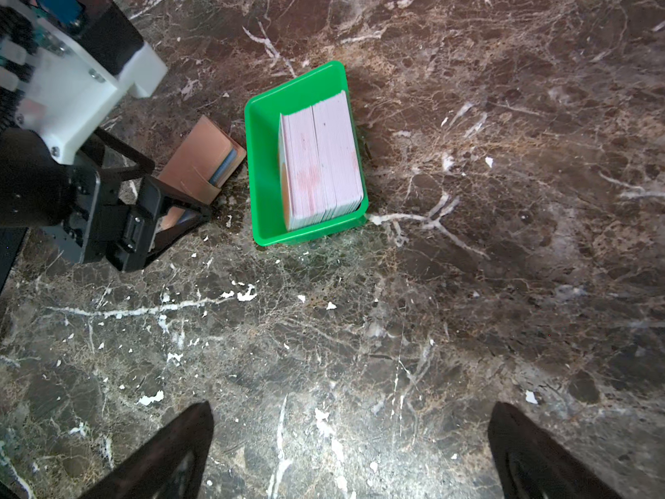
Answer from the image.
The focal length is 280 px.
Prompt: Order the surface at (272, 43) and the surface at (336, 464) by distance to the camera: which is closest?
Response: surface at (336, 464)

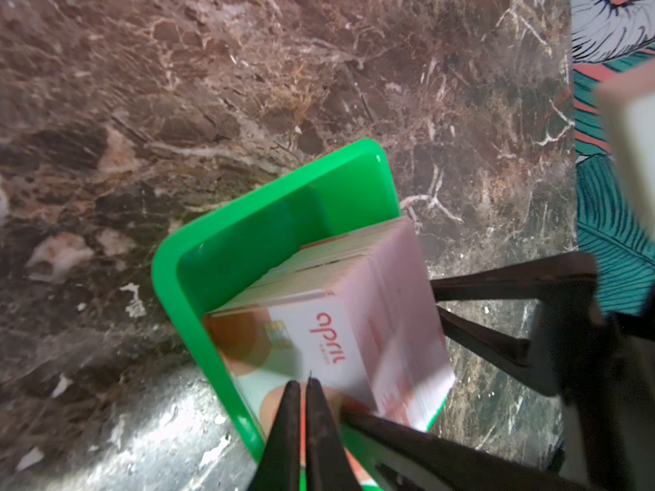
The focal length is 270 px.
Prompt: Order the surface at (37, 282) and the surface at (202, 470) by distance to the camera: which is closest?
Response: surface at (37, 282)

